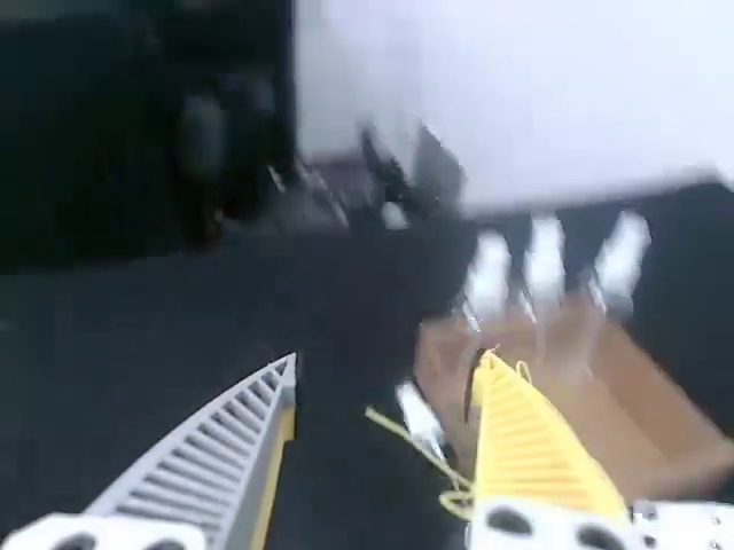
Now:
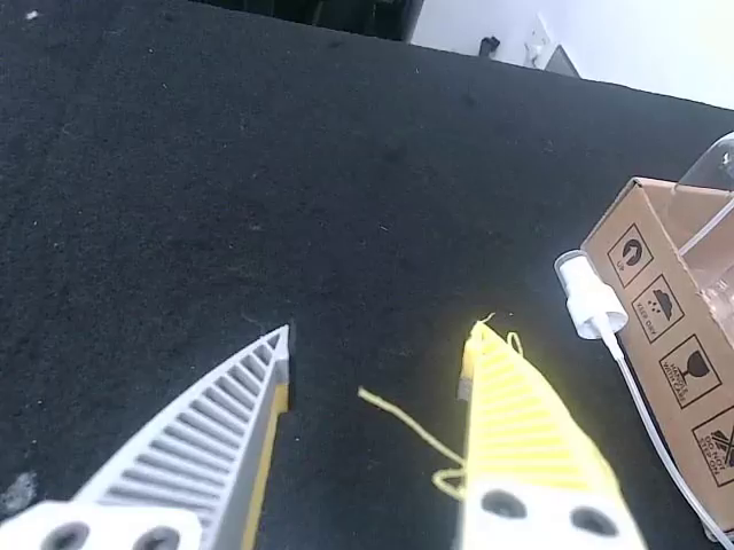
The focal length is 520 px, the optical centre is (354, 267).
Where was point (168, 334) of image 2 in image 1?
hidden
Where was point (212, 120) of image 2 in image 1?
[147, 354]
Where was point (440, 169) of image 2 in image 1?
[314, 337]
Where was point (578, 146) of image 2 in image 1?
[408, 282]
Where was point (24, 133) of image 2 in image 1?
[19, 413]
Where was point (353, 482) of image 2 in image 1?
out of view
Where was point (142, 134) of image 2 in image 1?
[101, 384]
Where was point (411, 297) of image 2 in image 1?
[308, 448]
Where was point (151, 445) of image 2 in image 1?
on the gripper
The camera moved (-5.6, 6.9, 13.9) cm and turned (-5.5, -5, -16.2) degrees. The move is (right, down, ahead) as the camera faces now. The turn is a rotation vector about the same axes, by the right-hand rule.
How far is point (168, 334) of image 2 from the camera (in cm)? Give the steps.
Match in image 1: hidden, so can't triangulate
Depth ≈ 20.9 cm
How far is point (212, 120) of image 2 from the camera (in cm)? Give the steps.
Match in image 1: (147, 354)
Lens distortion: small
Corrected for the turn = (147, 354) rotated by (5.5, 5, 16.2) degrees = (190, 250)
Shift in y = 250 - 120 = 130 px
Pixels from centre = 250 - 267 = -17 px
Depth = (focal length * move down - pixels from centre * move ahead) / shift = (520 * 6.9 - (-17) * 13.9) / 130 = (3588 - (-236.3)) / 130 = 3824.3 / 130 = 29.4 cm
